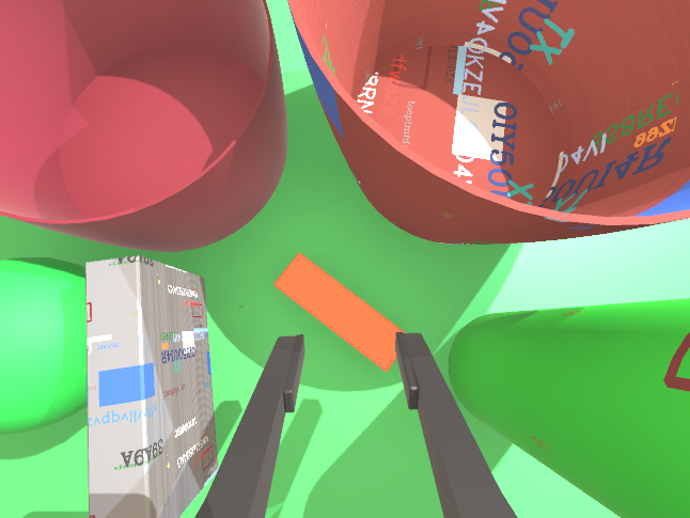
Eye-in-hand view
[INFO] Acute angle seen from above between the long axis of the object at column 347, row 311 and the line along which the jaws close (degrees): 38 degrees
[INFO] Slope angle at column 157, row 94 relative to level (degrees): 0 degrees
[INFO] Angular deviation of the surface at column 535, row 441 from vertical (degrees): 0 degrees
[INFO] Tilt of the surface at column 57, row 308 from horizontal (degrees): 50 degrees
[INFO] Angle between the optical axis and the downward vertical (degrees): 10 degrees
